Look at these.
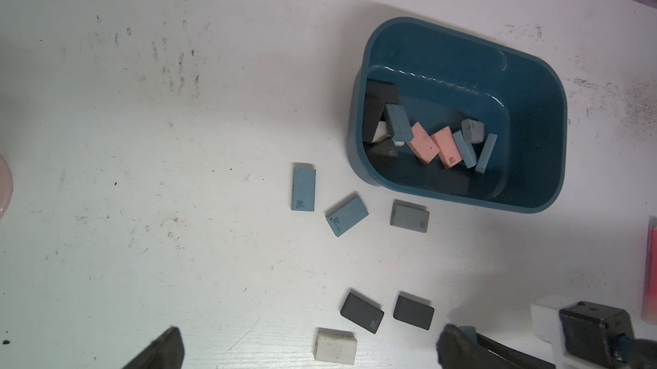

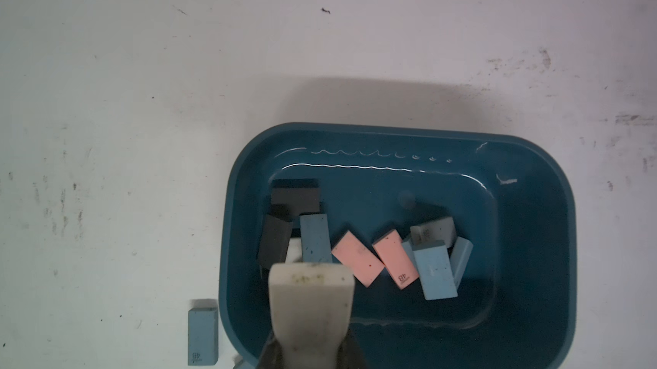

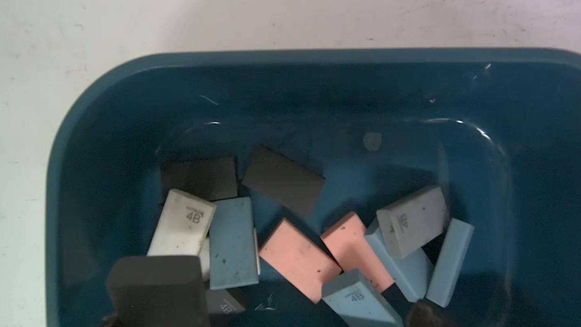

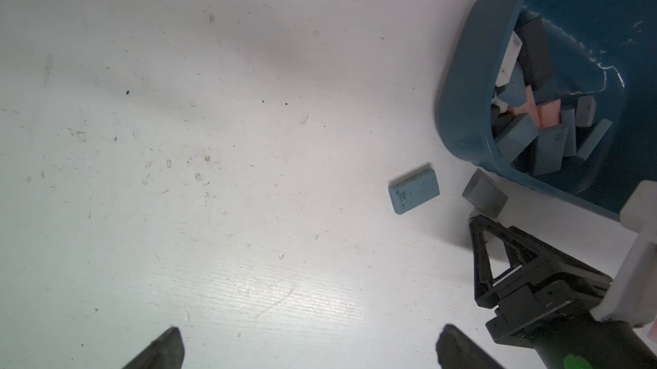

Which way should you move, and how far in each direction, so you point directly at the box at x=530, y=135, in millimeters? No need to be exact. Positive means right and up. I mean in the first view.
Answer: [269, 6]
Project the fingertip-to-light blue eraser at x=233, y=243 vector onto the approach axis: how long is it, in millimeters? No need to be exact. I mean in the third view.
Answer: 52
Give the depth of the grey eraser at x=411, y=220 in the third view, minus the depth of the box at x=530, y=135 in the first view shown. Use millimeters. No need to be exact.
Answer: -170
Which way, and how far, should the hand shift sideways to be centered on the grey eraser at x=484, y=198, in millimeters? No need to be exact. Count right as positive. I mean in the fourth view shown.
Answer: 172
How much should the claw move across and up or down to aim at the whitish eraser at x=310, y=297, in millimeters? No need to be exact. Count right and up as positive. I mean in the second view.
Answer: [-1, 27]
